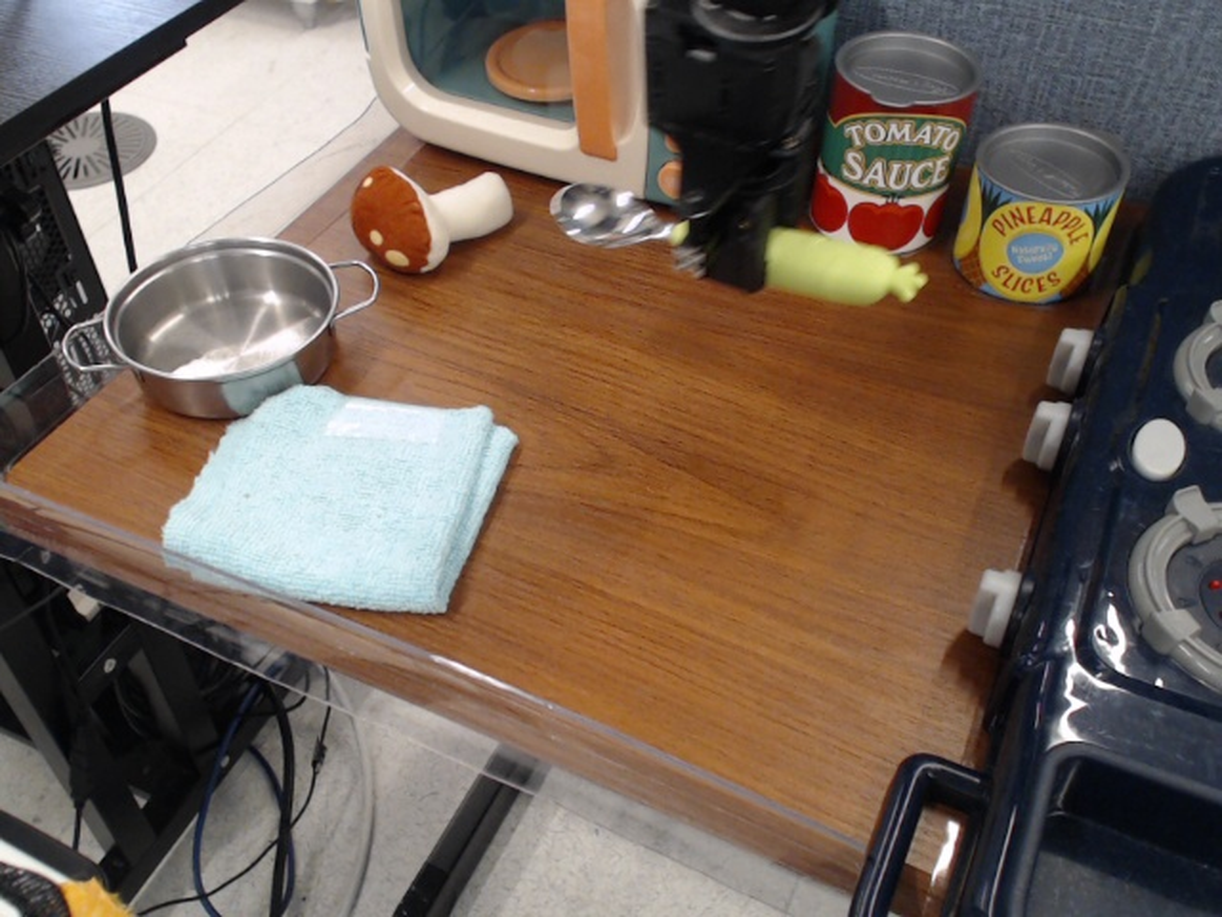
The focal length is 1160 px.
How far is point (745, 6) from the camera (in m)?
0.357
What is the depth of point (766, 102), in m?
0.377
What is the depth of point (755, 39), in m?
0.355
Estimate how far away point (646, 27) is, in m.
0.377
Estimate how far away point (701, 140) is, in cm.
39.8
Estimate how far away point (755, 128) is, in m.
0.387
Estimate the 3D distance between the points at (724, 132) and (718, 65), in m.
0.026
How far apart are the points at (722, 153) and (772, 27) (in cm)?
4.8
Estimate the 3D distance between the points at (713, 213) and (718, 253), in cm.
2.5
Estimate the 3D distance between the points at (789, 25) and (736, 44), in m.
0.017
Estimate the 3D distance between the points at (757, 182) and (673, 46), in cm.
6.0
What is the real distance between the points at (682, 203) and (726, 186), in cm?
1.6
